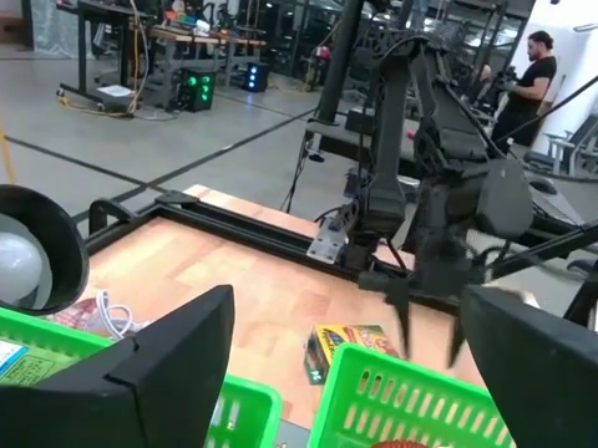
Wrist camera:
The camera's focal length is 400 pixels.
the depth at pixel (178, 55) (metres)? About 4.888 m.
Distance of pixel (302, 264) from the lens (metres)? About 0.688 m.
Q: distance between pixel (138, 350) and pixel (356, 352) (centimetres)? Roughly 16.4 cm in a straight line.
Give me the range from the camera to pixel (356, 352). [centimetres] The camera is 21.5 cm from pixel (356, 352).
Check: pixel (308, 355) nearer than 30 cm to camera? No
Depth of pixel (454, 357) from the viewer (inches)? It's roughly 18.2 in from the lens.
